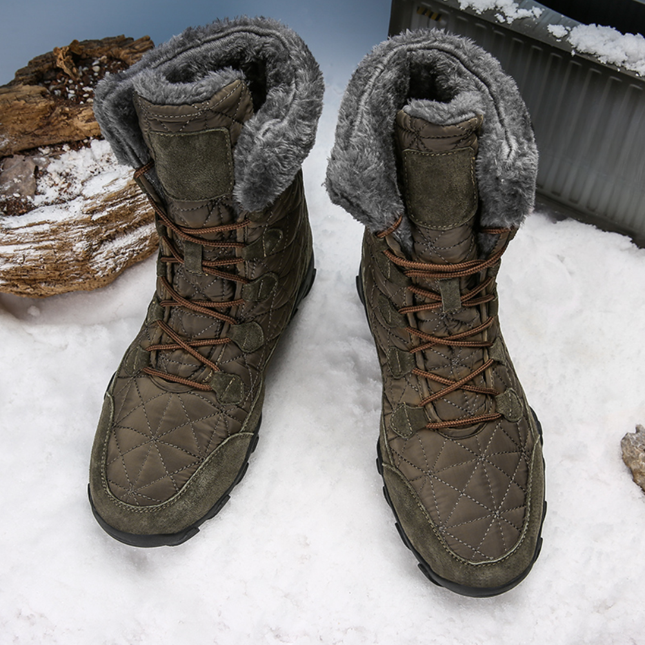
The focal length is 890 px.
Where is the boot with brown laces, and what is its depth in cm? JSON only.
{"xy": [443, 301], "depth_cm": 50.3}
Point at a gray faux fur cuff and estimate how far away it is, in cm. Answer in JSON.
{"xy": [210, 73], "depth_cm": 48.4}
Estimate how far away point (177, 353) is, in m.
0.54
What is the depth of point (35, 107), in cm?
59.9
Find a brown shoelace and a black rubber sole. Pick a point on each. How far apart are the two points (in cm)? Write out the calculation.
Brown shoelace: pixel (192, 303), depth ~ 53.4 cm
Black rubber sole: pixel (418, 556), depth ~ 50.2 cm
Difference in the image plane ~ 19.5 cm
Depth difference = 53.4 - 50.2 = 3.2 cm
Distance = sqrt(difference in the image plane**2 + depth difference**2) = sqrt(19.5**2 + 3.2**2) = 19.8 cm
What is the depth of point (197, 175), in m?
0.47
